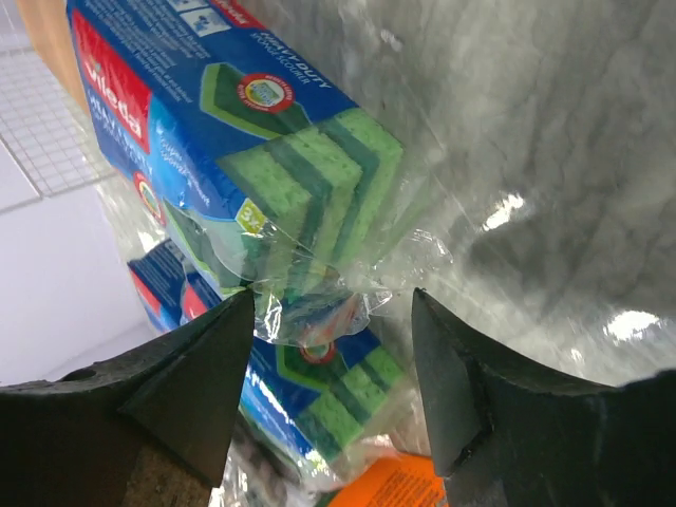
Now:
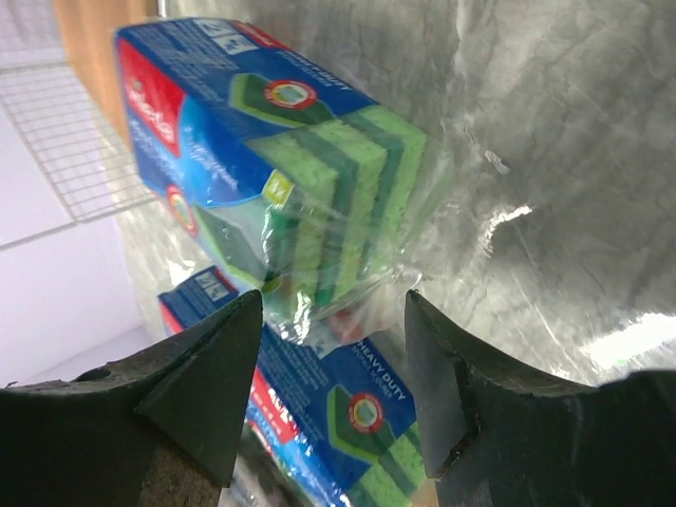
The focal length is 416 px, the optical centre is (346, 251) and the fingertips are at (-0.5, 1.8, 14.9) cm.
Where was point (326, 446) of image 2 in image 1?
[274, 376]
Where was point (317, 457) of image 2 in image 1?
[268, 391]
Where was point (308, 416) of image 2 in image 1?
[258, 351]
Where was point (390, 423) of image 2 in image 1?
[342, 353]
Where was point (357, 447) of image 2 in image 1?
[307, 377]
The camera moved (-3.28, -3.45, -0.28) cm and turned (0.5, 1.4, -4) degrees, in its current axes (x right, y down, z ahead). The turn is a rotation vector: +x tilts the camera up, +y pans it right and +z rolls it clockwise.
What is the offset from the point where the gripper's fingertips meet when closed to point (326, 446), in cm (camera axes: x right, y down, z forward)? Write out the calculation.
Same point in image 1: (274, 376)
Lens distortion: small
With the camera's turn undone = (274, 376) rotated by (-0.5, -1.4, 4) degrees = (255, 375)
Parallax in x = 255 - 326 = -71 px
Pixels from centre = 255 - 346 = -91 px
Depth = (focal length × move right - pixels from centre × move ahead) / parallax = (416 × (-3.28) - (-91) × (-0.28)) / (-71) = (-1364.48 - 25.48) / (-71) = -1389.96 / (-71) = 19.6 cm
Right of the camera = (x - centre x) × depth / focal length = (326 - 346) × 19.6 / 416 = -0.9 cm
Down from the camera = (y - centre y) × depth / focal length = (446 - 251) × 19.6 / 416 = 9.2 cm
Offset = (right, down, depth) - fingertips = (-0.9, 9.2, 19.6) - (-0.5, 1.8, 14.9) = (-0.4, 7.4, 4.7) cm
Would closing now pinch that exact spot? no
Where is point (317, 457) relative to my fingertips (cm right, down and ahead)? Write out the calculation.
Same point in image 1: (268, 391)
Lens distortion: small
With the camera's turn undone = (268, 391) rotated by (-0.5, -1.4, 4) degrees = (247, 390)
Parallax in x = 247 - 317 = -70 px
Pixels from centre = 247 - 346 = -99 px
Depth = (focal length × move right - pixels from centre × move ahead) / parallax = (416 × (-3.28) - (-99) × (-0.28)) / (-70) = (-1364.48 - 27.72) / (-70) = -1392.2 / (-70) = 19.9 cm
Right of the camera = (x - centre x) × depth / focal length = (317 - 346) × 19.9 / 416 = -1.4 cm
Down from the camera = (y - centre y) × depth / focal length = (457 - 251) × 19.9 / 416 = 9.9 cm
Offset = (right, down, depth) - fingertips = (-1.4, 9.9, 19.9) - (-0.5, 1.8, 14.9) = (-0.9, 8.1, 5.0) cm
Would closing now pinch that exact spot? no
